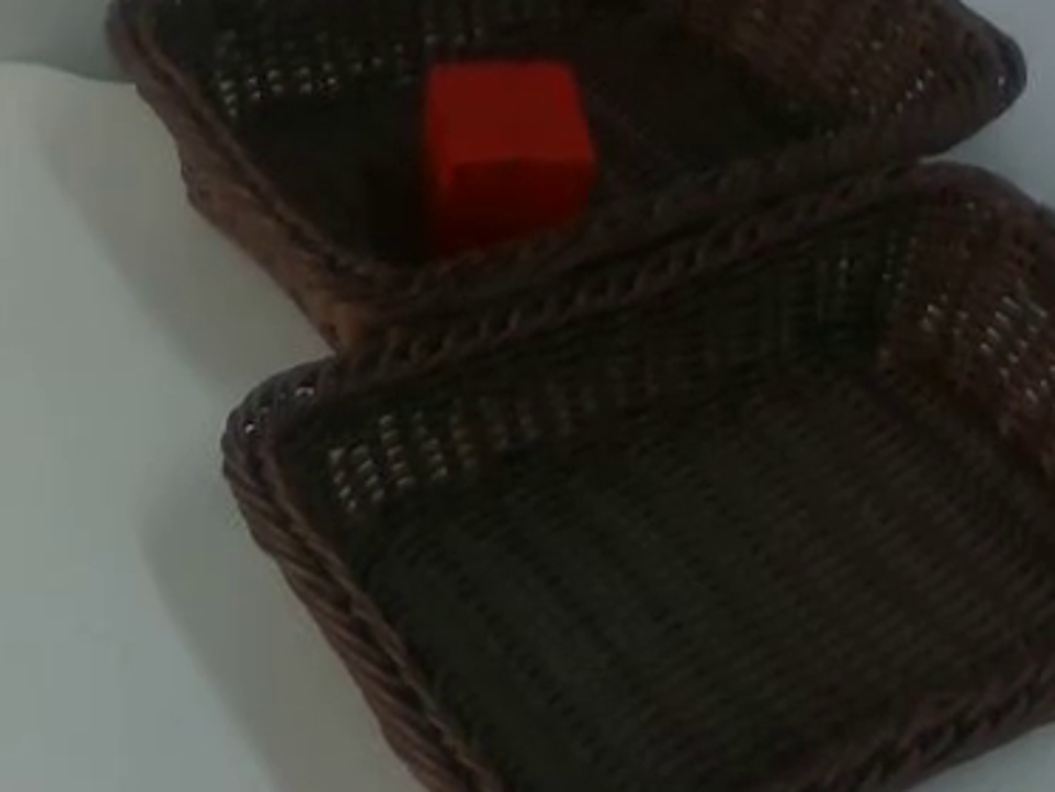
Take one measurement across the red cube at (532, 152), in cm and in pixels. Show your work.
True span ≈ 5.5 cm
Endpoints: (429, 160), (595, 148)
Span in pixels = sqrt((595 - 429)^2 + (160 - 148)^2) = 166 px
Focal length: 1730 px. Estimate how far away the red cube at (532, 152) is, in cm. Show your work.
Distance = focal length * true span / span in pixels = 1730 * 5.5 / 166 = 57.3 cm
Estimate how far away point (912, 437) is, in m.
0.576
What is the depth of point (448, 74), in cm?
59.3
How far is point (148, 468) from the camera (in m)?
0.571
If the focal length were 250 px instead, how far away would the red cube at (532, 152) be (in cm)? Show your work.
Distance = focal length * true span / span in pixels = 250 * 5.5 / 166 = 8.3 cm
